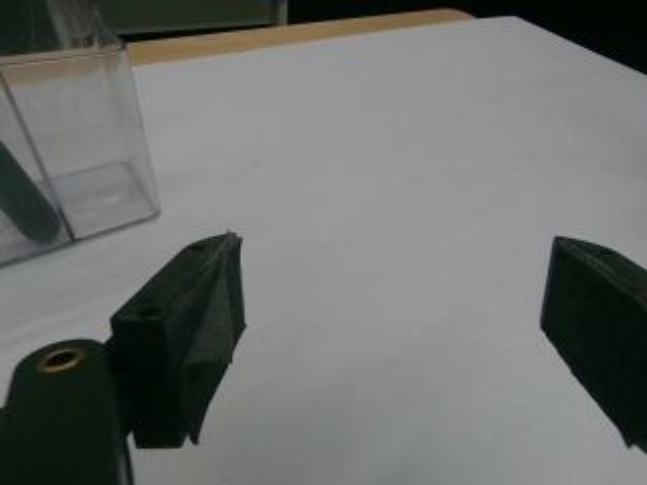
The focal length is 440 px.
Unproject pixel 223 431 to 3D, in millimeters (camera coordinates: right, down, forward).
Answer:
(-35, 66, 155)

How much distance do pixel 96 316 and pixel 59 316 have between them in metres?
0.014

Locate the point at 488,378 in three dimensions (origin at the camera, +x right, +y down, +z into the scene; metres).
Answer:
(0.069, 0.057, 0.178)

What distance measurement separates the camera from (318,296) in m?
0.203

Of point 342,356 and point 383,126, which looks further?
point 383,126

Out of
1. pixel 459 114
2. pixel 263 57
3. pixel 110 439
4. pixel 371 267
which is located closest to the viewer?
pixel 110 439

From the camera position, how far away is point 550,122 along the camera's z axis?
356mm

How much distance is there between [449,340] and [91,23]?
21.3cm

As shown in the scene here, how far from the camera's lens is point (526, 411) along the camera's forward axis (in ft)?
0.556

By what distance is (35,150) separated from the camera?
0.572 feet

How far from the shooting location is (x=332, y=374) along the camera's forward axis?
17.4 centimetres

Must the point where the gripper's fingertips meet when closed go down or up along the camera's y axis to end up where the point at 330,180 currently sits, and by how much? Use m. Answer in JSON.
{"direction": "up", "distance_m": 0.044}

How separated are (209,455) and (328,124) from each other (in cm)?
23.5

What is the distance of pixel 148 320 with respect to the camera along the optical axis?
0.066 metres

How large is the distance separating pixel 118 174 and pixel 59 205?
27 millimetres

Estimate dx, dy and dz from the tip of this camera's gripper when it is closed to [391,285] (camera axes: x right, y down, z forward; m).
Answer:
(0.016, 0.015, 0.100)

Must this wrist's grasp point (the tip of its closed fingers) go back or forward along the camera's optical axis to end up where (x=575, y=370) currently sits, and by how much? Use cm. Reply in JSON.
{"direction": "back", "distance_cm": 2.6}

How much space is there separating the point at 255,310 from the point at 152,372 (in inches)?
4.97

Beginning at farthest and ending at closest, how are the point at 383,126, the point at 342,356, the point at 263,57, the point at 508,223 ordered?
the point at 263,57
the point at 383,126
the point at 508,223
the point at 342,356

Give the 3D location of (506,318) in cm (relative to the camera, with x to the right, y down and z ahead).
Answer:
(8.7, 3.6, 20.3)

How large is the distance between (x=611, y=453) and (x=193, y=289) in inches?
6.79

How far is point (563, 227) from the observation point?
257mm

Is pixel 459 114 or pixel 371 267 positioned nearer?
pixel 371 267

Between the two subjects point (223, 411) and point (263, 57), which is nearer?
point (223, 411)

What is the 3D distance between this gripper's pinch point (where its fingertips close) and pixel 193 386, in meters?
0.057

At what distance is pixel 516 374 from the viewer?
0.594ft

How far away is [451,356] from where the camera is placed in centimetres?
18.5
